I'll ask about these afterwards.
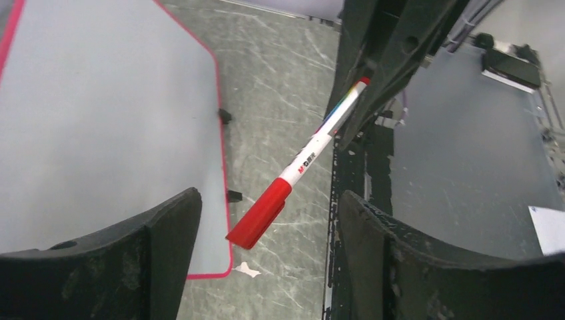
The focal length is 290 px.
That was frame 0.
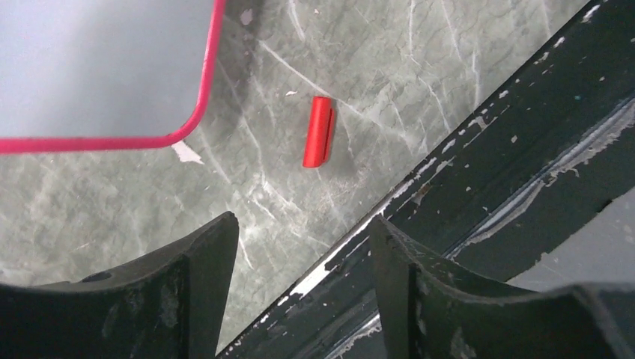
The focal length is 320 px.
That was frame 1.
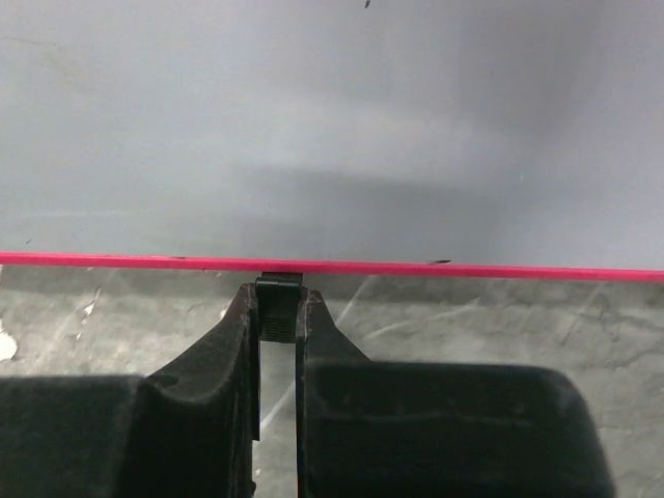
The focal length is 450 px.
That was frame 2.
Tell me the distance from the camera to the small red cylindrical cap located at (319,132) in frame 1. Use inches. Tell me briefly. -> 7.4 inches or so.
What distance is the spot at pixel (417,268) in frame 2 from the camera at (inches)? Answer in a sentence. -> The spot at pixel (417,268) in frame 2 sits about 5.6 inches away.
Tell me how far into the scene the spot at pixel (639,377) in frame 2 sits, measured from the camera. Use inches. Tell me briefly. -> 7.3 inches or so.
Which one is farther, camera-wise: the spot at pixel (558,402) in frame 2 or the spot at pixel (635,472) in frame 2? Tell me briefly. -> It would be the spot at pixel (635,472) in frame 2.
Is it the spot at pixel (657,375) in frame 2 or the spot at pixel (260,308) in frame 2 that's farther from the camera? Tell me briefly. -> It's the spot at pixel (657,375) in frame 2.
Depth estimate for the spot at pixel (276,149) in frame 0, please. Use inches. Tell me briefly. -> Around 21.4 inches.
